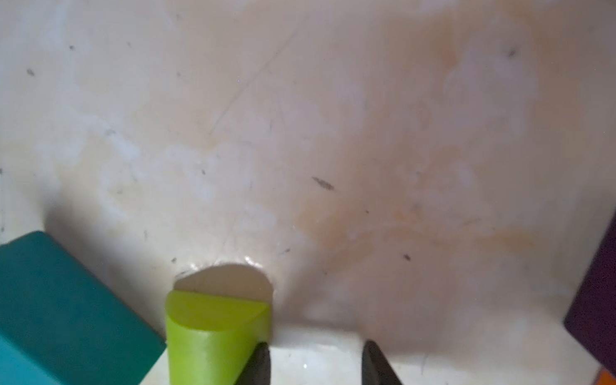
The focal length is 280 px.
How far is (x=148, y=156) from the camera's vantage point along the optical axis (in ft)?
0.293

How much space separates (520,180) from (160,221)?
0.113 m

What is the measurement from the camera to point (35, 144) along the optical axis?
0.091 m

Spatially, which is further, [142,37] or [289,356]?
[289,356]

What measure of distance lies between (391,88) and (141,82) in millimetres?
73

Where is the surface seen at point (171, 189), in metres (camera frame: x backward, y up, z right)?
(-0.091, 0.001, -0.044)

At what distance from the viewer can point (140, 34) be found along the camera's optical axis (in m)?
0.081

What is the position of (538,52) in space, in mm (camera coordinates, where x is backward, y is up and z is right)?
(-74, 34, 60)

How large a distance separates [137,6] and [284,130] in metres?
0.051

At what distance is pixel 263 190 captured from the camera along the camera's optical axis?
0.089 m

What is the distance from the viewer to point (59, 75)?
0.282 ft

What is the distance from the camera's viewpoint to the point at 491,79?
77 millimetres

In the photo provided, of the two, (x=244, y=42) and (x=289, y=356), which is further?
(x=289, y=356)

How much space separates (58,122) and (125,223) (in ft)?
0.114

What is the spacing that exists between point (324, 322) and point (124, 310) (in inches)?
2.86

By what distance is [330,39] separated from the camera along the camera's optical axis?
7.8cm

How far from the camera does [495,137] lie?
0.080 metres

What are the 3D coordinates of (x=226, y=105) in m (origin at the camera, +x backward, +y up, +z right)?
(-0.084, 0.024, -0.024)

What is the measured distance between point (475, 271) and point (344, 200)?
0.157ft

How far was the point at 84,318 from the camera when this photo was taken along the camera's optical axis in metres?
0.091

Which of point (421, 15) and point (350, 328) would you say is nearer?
point (421, 15)
